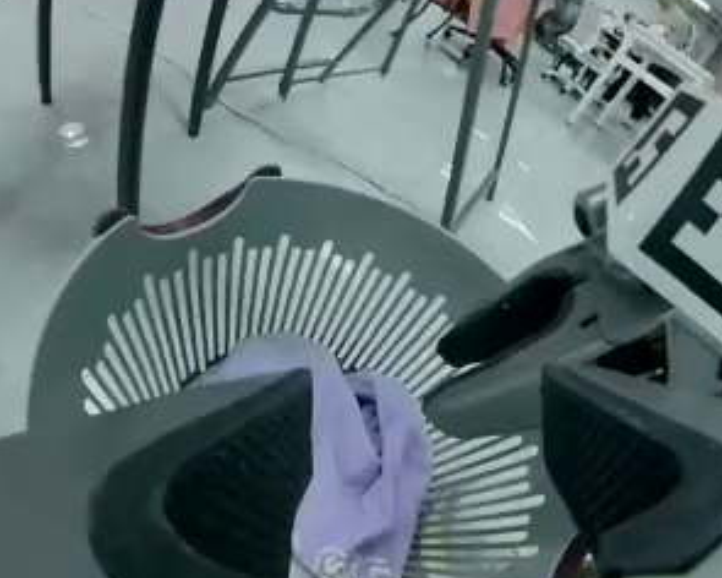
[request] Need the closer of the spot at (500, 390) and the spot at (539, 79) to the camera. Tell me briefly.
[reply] The spot at (500, 390) is in front.
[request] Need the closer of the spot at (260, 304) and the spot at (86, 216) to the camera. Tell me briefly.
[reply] The spot at (260, 304) is in front.
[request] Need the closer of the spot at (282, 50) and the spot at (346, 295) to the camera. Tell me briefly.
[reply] The spot at (346, 295) is in front.
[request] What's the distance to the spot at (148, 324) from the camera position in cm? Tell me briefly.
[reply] It's roughly 28.5 cm from the lens.
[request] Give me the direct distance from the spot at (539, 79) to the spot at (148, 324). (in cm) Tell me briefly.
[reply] Around 337.3 cm.
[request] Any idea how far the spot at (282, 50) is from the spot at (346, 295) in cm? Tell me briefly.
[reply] Estimated: 112.0 cm.
